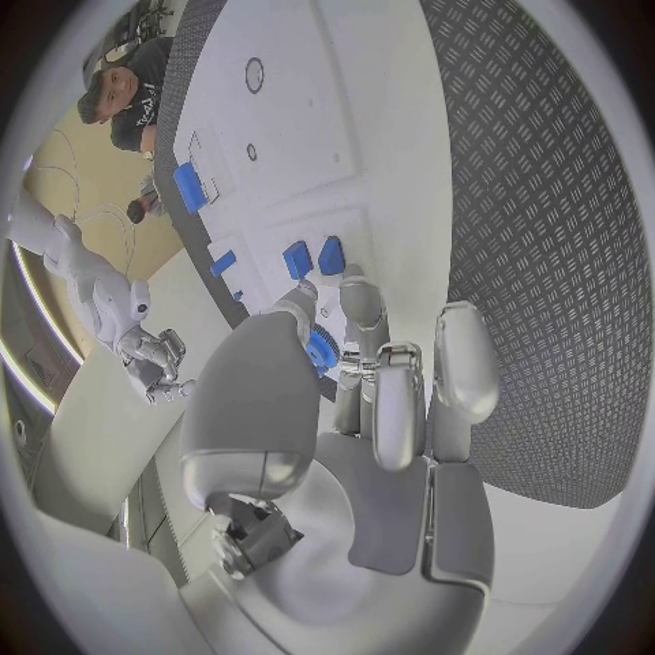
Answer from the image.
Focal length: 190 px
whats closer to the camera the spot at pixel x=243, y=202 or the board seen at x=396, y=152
The board seen at x=396, y=152.
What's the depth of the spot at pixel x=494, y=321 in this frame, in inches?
3.4 in.
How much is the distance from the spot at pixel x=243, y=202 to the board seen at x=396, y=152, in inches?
6.5 in.
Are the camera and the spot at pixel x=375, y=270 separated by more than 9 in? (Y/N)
N.
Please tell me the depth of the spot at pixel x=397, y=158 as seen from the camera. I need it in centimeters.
7.6 cm.
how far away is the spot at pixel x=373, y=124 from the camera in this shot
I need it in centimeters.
7.1 cm.
